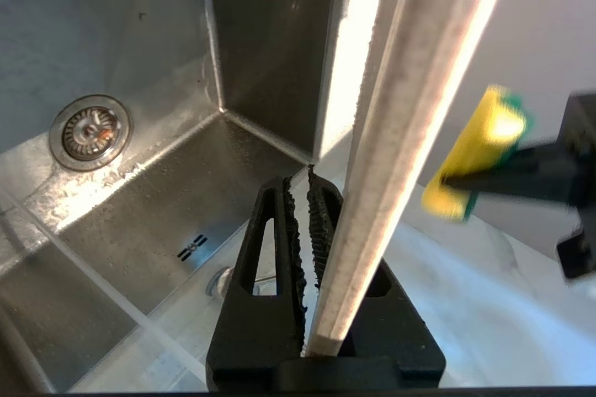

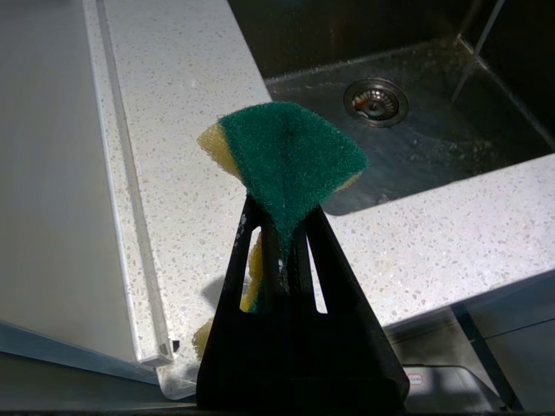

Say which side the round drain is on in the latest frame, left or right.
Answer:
Right.
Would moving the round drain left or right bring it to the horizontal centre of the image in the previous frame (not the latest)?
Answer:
Right.
